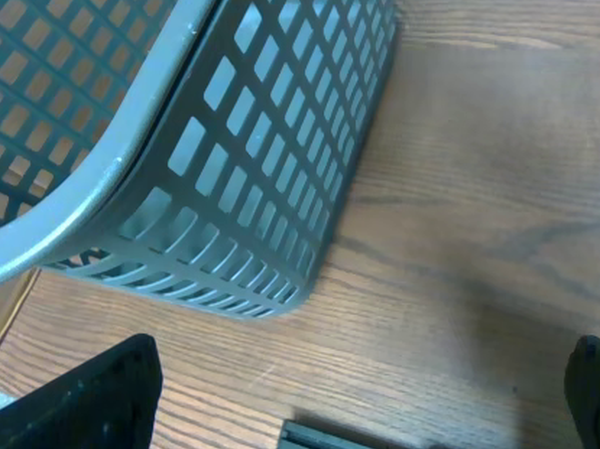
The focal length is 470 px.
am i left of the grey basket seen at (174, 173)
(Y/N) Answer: N
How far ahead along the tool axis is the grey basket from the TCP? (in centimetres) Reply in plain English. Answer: Looks like 11.2 cm.
